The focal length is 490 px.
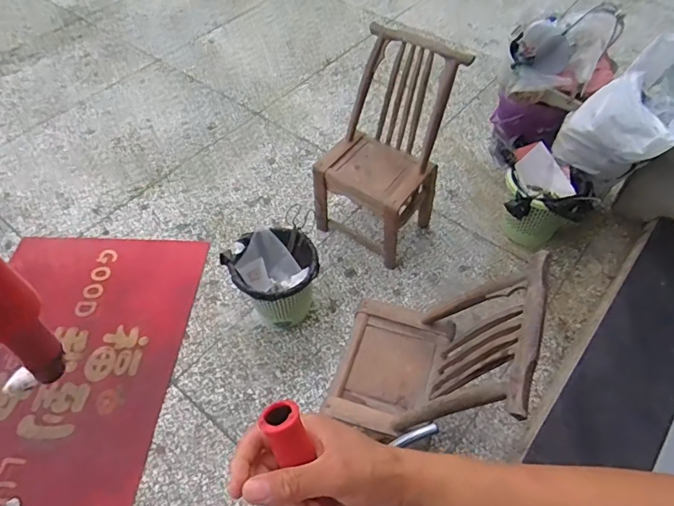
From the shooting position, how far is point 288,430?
1.058 ft

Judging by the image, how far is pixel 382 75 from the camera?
2550 millimetres

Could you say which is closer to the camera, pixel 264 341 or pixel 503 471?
pixel 503 471

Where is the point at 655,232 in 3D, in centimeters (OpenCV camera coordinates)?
(121.5, -7.9, 186.2)

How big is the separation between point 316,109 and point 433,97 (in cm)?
95.1

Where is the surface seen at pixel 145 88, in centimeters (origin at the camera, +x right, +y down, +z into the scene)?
(-103.0, -88.6, 262.8)

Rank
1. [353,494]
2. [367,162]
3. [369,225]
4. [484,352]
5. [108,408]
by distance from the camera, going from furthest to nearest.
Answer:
[369,225] > [367,162] > [108,408] > [484,352] > [353,494]

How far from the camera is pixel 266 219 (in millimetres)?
2040

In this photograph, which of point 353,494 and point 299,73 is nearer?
point 353,494

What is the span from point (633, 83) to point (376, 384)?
128.3 cm

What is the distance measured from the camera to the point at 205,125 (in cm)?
242.9

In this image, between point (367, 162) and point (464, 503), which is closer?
point (464, 503)

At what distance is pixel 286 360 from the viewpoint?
1.647 meters

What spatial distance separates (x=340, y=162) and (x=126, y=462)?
3.941ft

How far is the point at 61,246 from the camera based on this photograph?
1.862 metres

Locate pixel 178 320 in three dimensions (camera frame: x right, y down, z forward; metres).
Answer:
(-0.558, 0.239, 1.724)

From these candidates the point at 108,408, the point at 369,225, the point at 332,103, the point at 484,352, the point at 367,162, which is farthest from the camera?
the point at 332,103

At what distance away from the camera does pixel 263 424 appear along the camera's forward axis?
32.3 centimetres

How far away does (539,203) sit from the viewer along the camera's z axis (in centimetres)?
173.0

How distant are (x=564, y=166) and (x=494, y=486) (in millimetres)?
1771

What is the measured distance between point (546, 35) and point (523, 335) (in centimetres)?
128.1

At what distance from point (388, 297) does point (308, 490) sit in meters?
1.499

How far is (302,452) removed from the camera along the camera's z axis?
0.336m
